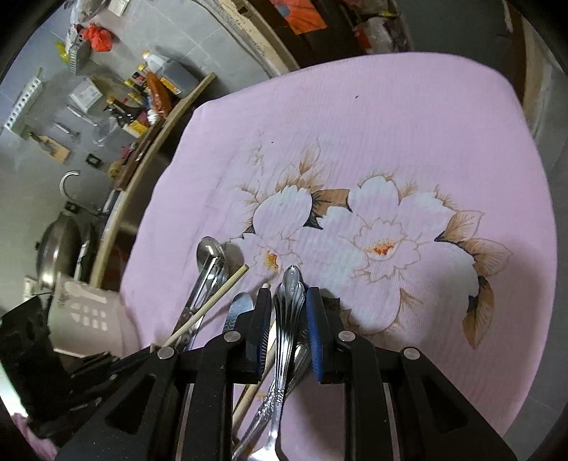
[INFO] the steel fork located at column 289, row 316 z distance from camera: 12 cm
[INFO] nearest to cam (the spot at pixel column 363, row 187|the spot at pixel column 181, row 75): the spot at pixel column 363, row 187
[INFO] range to the spot at pixel column 161, row 262: 23 cm
[INFO] the spot at pixel column 261, row 92 camera distance: 24 cm
[INFO] depth reading for the spot at pixel column 346, row 217: 13 cm
[INFO] estimated depth of the spot at pixel column 398, row 315: 9 cm
[INFO] the spot at pixel column 358, row 216 distance from viewpoint: 13 cm
